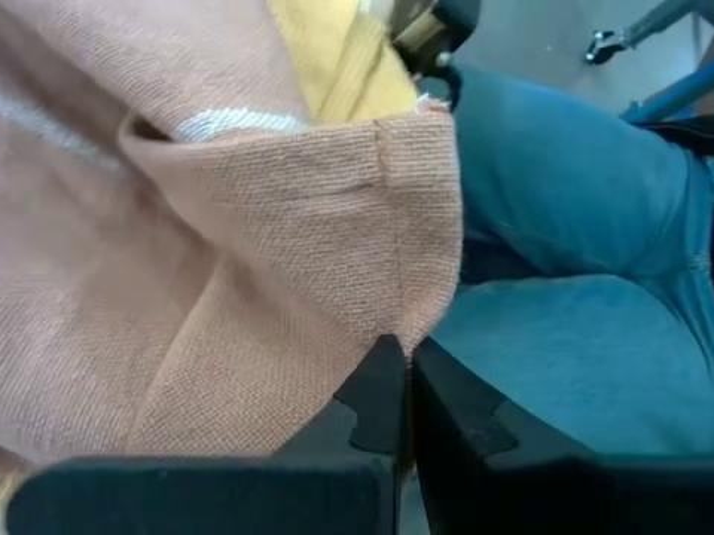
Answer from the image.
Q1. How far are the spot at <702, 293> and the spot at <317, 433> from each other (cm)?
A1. about 61 cm

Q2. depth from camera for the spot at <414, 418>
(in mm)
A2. about 90 mm

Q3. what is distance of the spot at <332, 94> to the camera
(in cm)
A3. about 24 cm

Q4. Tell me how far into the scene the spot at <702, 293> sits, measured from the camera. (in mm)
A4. about 528 mm

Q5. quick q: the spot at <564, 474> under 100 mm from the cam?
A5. yes

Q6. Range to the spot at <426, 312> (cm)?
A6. about 12 cm

